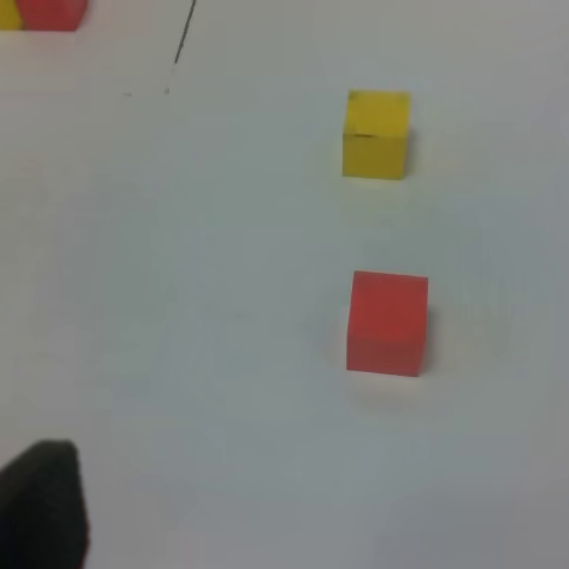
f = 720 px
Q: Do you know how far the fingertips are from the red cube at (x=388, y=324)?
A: About 10.0 inches.
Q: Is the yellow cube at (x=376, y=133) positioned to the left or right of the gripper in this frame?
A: Right.
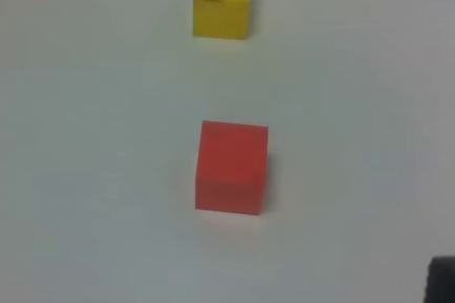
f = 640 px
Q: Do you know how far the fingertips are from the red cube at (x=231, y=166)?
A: About 10.0 inches.
